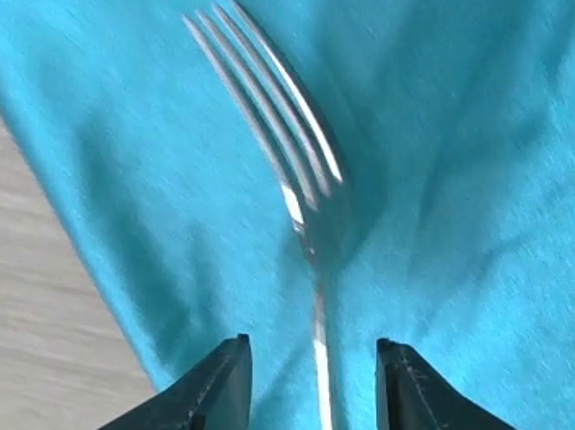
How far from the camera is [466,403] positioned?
3.86 inches

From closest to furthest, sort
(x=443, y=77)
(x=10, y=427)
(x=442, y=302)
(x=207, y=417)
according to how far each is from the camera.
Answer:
1. (x=207, y=417)
2. (x=443, y=77)
3. (x=442, y=302)
4. (x=10, y=427)

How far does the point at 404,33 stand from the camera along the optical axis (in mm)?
140

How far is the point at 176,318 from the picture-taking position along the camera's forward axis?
7.27 inches

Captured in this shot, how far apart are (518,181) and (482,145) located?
1.2 centimetres

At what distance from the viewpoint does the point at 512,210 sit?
0.15 meters

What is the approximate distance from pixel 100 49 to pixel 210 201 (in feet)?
0.14

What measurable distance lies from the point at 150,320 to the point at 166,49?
0.08 m

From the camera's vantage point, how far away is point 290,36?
0.15 m

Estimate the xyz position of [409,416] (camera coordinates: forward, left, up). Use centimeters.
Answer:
(9.9, -2.0, -3.2)

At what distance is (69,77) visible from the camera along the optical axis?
0.16 m

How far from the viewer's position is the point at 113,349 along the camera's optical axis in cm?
20.4

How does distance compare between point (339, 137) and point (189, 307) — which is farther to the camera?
point (189, 307)

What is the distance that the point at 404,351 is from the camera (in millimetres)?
131

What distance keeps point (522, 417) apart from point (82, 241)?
0.13 meters

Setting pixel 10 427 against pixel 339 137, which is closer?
pixel 339 137

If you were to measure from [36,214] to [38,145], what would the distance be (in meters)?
0.03

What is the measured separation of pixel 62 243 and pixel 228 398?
0.10m

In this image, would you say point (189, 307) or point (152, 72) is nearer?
point (152, 72)

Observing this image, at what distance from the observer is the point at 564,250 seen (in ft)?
0.50

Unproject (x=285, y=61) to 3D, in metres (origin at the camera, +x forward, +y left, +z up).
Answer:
(0.149, 0.000, 0.035)

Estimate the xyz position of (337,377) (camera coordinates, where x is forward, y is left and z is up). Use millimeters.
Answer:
(182, -15, -47)

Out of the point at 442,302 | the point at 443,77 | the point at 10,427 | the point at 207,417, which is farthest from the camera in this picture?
the point at 10,427
